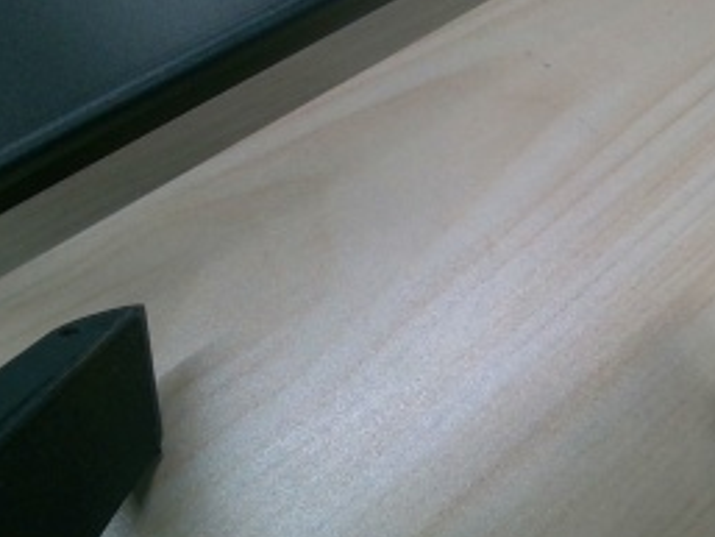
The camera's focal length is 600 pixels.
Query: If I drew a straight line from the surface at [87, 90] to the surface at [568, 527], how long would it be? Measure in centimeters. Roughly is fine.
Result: approximately 17 cm
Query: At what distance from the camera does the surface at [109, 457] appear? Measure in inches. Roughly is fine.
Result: approximately 3 in
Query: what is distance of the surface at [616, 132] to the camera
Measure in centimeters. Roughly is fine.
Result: approximately 17 cm
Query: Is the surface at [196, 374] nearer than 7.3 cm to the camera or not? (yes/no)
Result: no
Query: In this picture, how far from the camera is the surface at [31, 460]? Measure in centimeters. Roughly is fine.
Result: approximately 7 cm
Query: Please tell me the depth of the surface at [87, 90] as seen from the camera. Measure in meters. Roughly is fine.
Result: approximately 0.18 m
